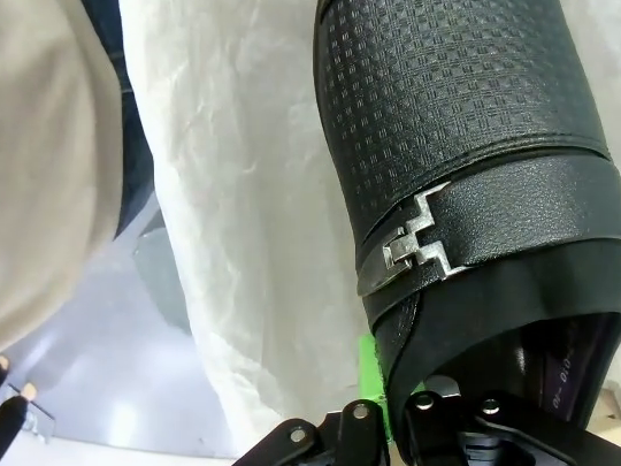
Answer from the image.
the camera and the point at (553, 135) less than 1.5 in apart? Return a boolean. false
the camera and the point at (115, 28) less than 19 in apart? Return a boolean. true
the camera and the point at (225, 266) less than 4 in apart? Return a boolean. false
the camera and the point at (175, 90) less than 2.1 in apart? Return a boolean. false
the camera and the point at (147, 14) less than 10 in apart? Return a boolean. true
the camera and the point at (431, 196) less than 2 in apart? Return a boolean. false
